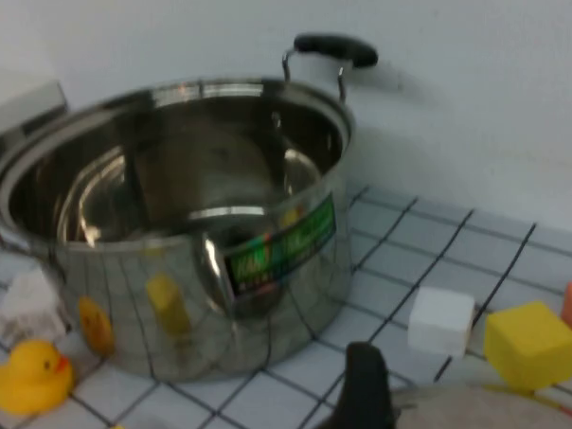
**The spot at pixel (434, 302) nearer to the lens than the spot at pixel (431, 151)? Answer yes or no.**
Yes.

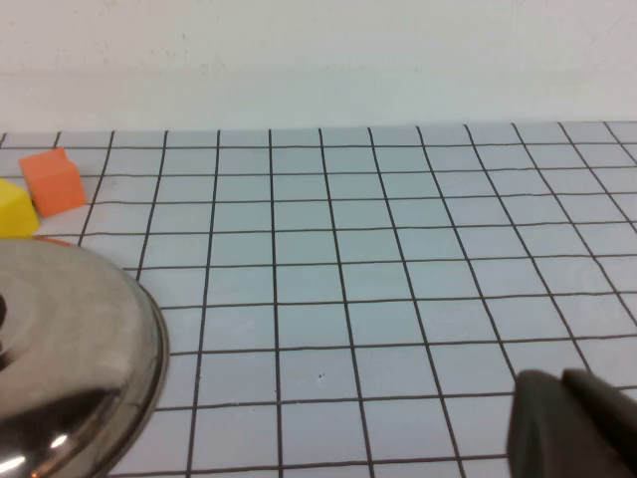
**The spot at pixel (242, 308) nearer to the lens than the spot at pixel (622, 226)? Answer yes or no.**
Yes.

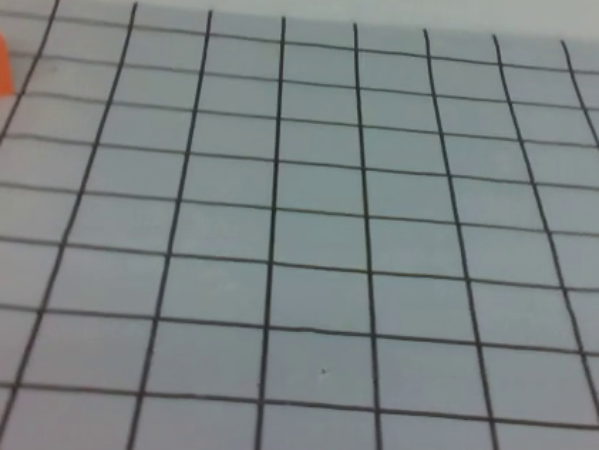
**The spot at pixel (420, 422) nearer to the lens than the spot at pixel (347, 229)? Answer yes or no.**
Yes.

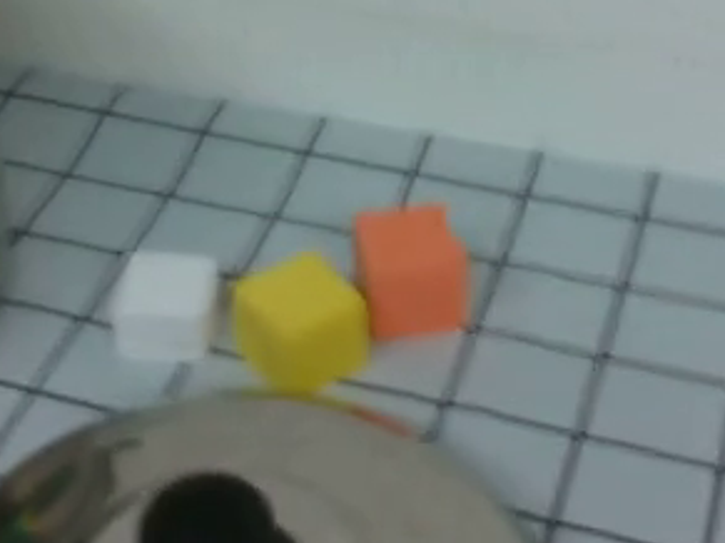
**The spot at pixel (541, 1) nearer to the lens than the spot at pixel (13, 472)? Answer yes or no.**
No.

